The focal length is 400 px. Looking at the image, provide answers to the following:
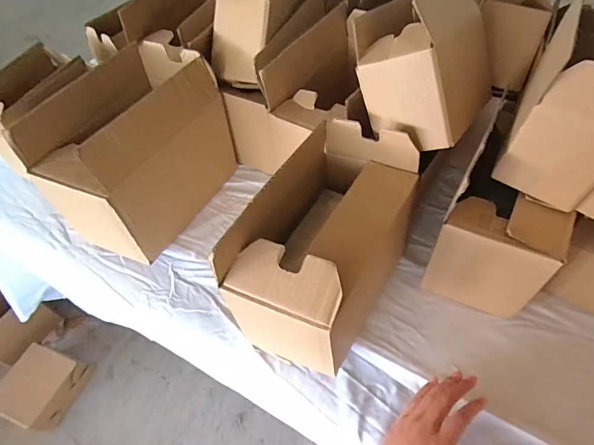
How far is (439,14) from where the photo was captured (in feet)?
1.697

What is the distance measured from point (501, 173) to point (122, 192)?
464 millimetres

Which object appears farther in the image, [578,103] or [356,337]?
[356,337]

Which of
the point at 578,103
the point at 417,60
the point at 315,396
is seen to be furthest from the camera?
the point at 315,396

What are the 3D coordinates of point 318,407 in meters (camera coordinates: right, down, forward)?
(0.028, 0.233, 0.500)

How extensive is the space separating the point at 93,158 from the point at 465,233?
0.436 metres

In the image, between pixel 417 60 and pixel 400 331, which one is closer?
pixel 417 60

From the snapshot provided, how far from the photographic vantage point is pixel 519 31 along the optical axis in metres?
0.535

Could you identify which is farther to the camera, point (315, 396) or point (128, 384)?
point (128, 384)

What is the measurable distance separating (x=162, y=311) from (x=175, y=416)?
642 mm

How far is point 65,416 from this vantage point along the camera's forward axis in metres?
1.102

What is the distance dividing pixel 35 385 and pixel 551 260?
1.260 metres

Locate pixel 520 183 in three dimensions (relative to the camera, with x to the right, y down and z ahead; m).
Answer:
(0.257, -0.045, 0.444)

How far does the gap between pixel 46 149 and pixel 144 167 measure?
0.126 metres

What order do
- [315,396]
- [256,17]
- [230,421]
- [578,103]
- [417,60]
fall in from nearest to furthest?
1. [578,103]
2. [417,60]
3. [315,396]
4. [256,17]
5. [230,421]

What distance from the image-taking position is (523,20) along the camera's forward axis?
0.529 metres

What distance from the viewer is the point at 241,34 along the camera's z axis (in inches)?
22.90

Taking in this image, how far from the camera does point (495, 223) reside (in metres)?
0.450

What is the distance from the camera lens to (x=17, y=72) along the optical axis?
2.231 ft

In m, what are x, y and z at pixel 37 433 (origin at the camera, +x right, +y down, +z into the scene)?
(-0.684, 0.558, 1.093)

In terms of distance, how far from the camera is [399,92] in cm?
44.5

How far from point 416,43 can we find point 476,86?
0.579ft

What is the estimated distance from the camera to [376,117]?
18.69 inches
